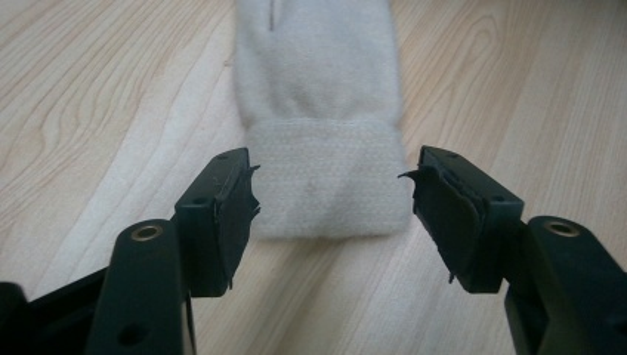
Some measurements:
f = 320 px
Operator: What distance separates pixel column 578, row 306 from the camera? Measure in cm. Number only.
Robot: 5.1
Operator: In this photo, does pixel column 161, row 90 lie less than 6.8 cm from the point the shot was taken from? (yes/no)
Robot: No.
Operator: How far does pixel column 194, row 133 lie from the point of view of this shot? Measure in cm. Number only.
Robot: 16.0
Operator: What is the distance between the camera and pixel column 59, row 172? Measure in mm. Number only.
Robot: 146
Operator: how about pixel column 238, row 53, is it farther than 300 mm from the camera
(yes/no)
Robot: No.
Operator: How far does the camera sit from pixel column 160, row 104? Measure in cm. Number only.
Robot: 16.3
